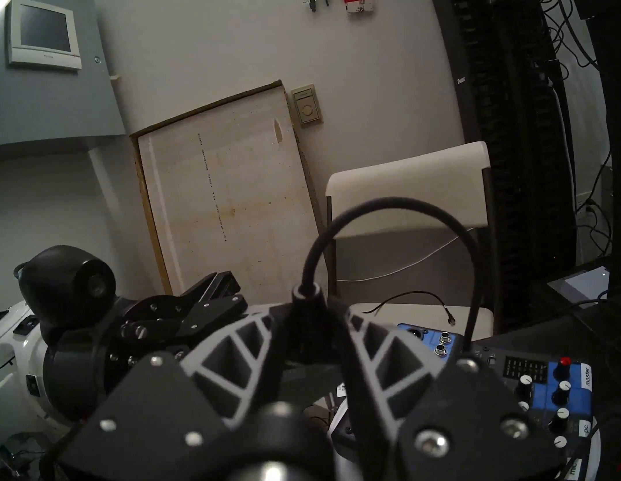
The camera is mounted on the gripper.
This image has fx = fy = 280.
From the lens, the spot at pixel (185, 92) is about 100.5 centimeters away.
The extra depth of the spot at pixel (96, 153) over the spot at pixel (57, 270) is 93.1 centimeters.
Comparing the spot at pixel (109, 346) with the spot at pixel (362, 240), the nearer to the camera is the spot at pixel (109, 346).
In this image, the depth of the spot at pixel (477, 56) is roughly 76.5 centimeters.
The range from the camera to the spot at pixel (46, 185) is 81.7 centimeters.
